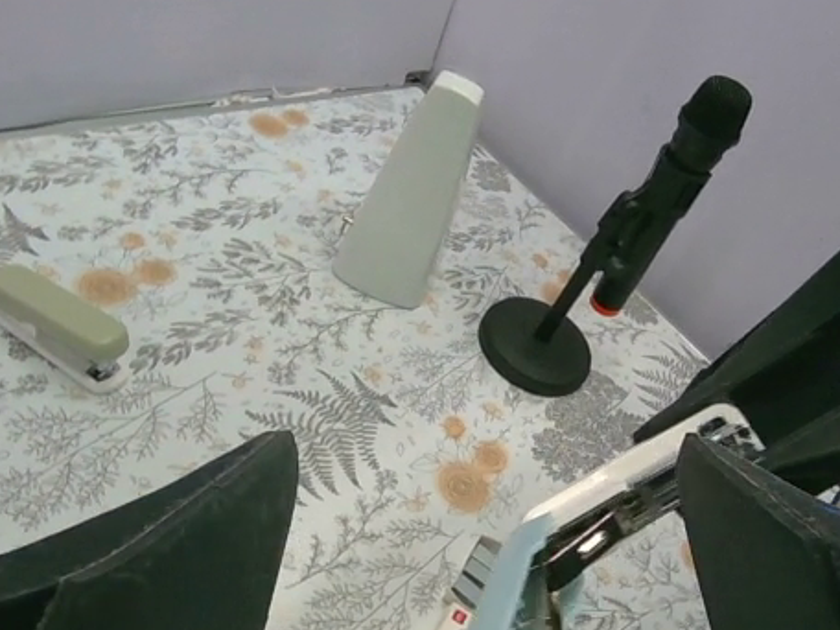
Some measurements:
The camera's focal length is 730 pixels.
Could you tell me how far to the left or right the stapler at (52, 319) is from the fingers?

Left: 0.285m

